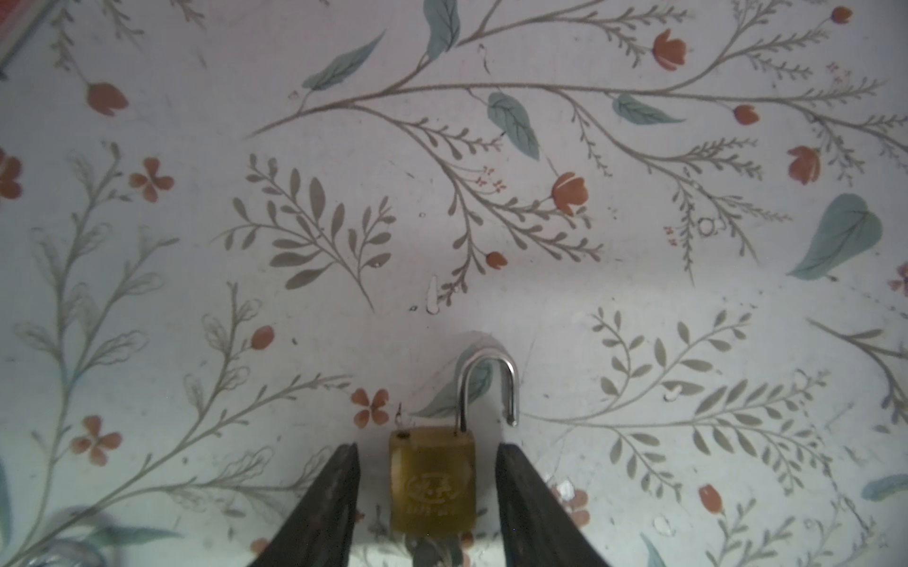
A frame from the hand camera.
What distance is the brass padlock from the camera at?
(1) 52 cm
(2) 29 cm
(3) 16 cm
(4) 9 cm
4
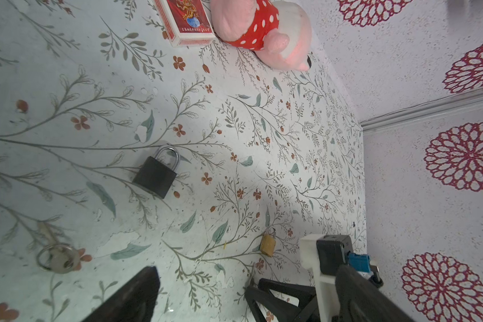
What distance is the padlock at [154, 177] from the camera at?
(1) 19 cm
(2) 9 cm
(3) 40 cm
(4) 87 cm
1
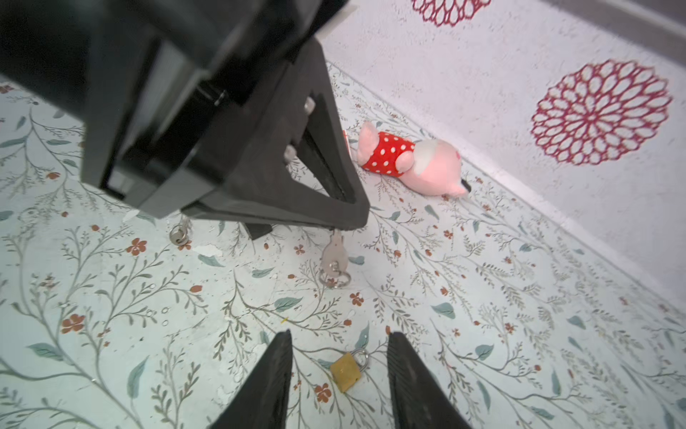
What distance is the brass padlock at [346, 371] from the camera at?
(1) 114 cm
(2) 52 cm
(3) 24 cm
3
